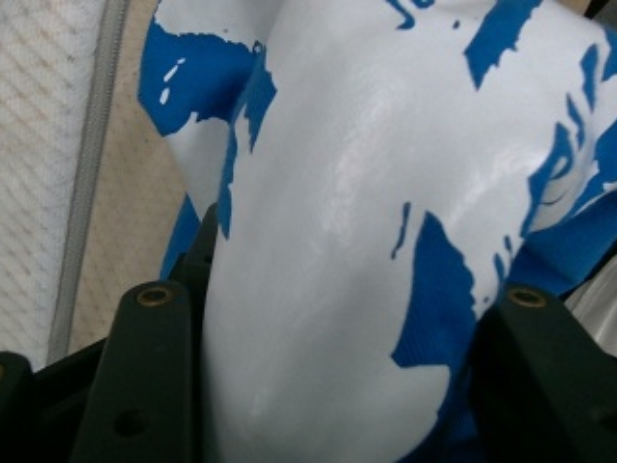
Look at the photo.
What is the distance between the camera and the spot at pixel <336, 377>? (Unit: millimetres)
64 millimetres

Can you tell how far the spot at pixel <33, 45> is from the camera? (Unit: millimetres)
116 millimetres

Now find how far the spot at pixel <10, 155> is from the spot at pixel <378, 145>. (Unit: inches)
4.6 inches

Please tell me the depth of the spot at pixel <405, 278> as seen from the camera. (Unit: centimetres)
6.2 centimetres

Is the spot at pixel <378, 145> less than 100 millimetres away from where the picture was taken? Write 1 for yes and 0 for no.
1

